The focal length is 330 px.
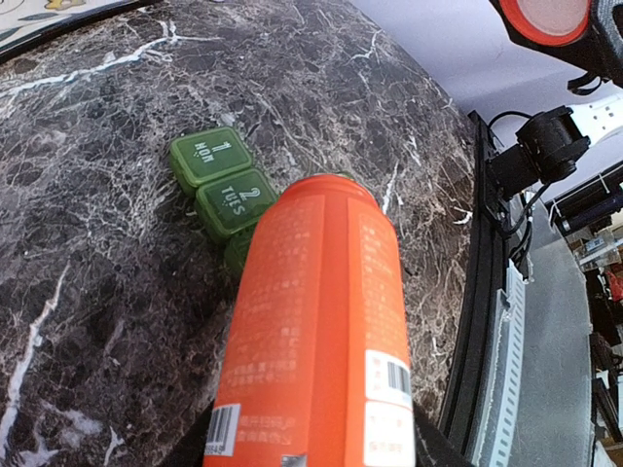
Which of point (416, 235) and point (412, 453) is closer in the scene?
point (412, 453)

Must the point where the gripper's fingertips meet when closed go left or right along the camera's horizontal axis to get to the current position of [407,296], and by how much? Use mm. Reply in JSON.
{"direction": "right", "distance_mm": 74}

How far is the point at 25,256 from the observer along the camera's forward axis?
4.45 inches

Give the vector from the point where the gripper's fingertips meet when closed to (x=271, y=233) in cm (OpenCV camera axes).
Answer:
(-1.2, -5.4, 0.5)

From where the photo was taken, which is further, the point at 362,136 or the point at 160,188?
the point at 362,136

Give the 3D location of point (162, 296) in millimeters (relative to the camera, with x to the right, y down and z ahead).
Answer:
(-66, 28, 144)

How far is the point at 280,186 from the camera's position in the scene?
21.2 cm

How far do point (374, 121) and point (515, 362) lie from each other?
292mm

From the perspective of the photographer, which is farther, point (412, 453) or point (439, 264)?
point (439, 264)

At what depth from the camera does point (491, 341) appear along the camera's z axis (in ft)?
0.904

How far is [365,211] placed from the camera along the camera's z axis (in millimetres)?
99

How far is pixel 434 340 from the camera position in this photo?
232mm

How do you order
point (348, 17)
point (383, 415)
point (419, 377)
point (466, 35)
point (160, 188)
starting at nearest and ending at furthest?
point (383, 415), point (160, 188), point (419, 377), point (348, 17), point (466, 35)

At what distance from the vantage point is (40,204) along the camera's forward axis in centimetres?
12.5

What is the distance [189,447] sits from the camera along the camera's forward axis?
0.071m

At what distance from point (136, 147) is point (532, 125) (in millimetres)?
437

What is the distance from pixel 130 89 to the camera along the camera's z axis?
0.177 meters

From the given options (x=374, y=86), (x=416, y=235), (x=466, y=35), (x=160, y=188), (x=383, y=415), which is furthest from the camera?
(x=466, y=35)

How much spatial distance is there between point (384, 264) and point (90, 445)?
5.30 inches

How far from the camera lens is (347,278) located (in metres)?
0.079

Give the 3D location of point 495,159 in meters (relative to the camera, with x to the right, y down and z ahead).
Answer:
(0.279, -0.110, 0.421)

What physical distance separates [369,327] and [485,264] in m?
0.315

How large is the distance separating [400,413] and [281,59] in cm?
29.4

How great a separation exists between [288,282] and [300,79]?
0.247 meters

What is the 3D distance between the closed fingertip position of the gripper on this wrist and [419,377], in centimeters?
14.7

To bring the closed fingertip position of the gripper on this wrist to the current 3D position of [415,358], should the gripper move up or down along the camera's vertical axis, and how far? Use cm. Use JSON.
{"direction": "down", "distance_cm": 3.2}

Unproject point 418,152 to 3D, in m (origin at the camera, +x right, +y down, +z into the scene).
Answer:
(0.123, -0.089, 0.338)
